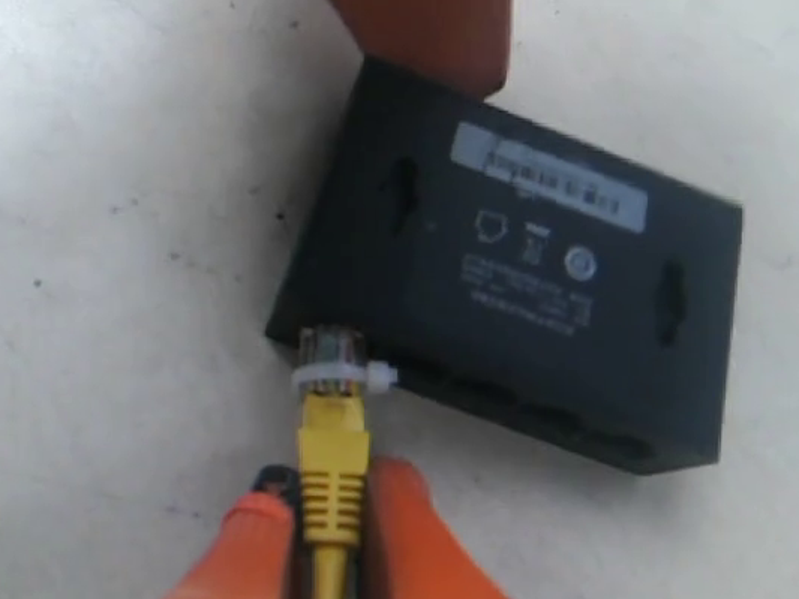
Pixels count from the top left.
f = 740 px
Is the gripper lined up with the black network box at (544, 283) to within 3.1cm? no
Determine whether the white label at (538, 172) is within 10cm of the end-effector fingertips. yes
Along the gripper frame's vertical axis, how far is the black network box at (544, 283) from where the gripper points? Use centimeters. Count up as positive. 3.3
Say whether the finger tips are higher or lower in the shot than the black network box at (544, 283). lower
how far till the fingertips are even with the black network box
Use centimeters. 2.1
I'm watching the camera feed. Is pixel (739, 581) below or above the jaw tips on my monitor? below
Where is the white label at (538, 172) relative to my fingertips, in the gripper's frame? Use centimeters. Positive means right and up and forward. (3.7, 5.0, 3.4)
